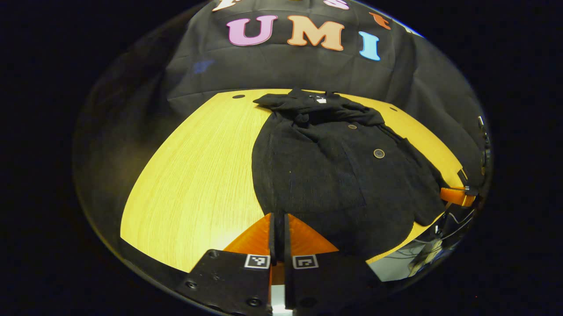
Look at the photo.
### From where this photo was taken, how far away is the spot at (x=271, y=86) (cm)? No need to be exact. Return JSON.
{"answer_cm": 71}

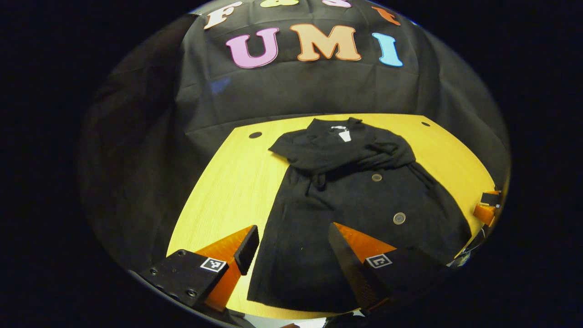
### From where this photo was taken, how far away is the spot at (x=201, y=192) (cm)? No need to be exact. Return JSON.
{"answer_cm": 30}

